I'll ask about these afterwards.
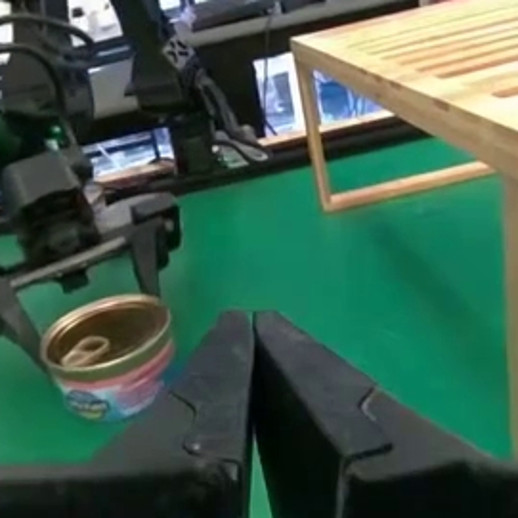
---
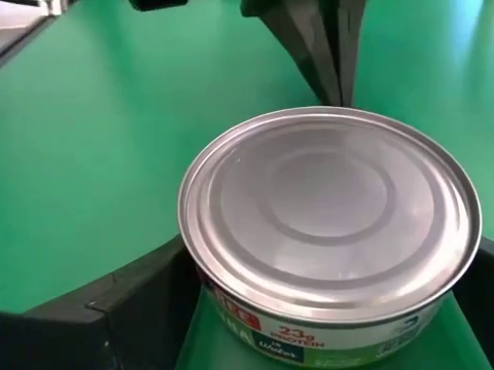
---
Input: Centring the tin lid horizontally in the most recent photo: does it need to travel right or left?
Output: left
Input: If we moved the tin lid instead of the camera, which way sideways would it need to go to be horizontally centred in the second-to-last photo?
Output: right
